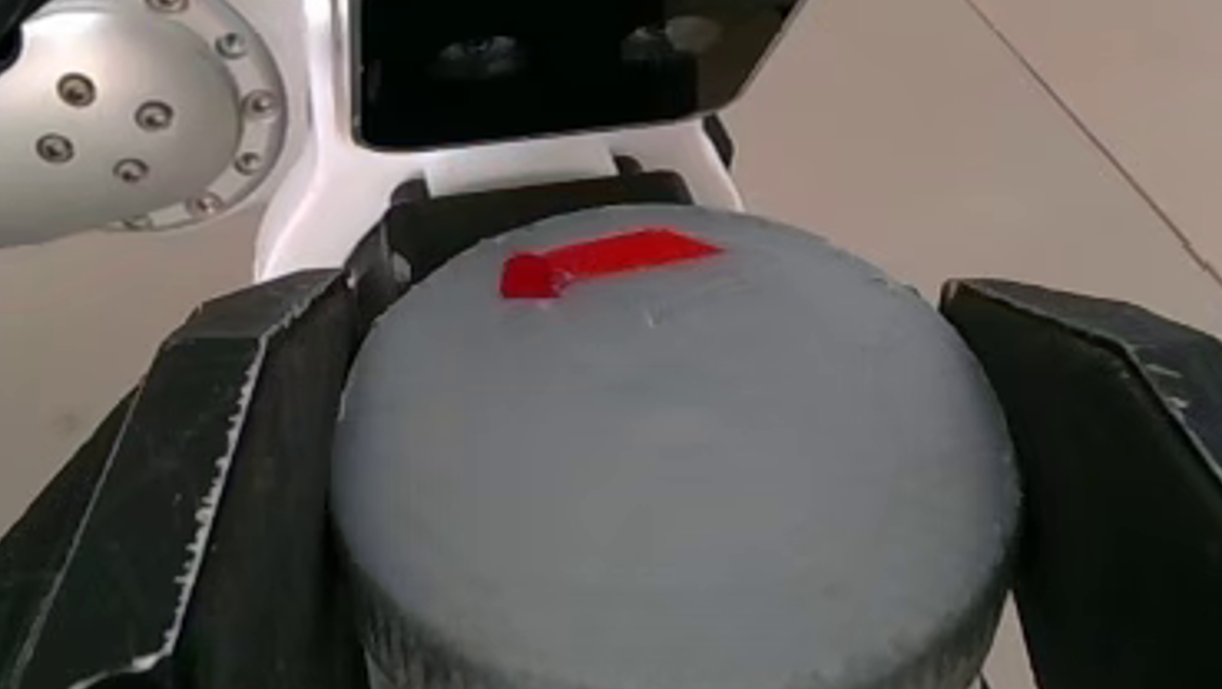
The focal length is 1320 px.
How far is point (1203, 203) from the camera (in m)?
0.468
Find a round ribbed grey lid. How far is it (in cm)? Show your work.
Pixel: (670, 491)
Edges: (336, 508), (1015, 508)
Size in the image = 1015 - 336 = 679 px
Real size ≈ 4.3 cm
Distance from the camera = focal length · real size / size in the image = 1320 · 4.3 / 679 = 8.4 cm
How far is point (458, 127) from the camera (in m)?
0.132
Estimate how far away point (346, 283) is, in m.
0.104
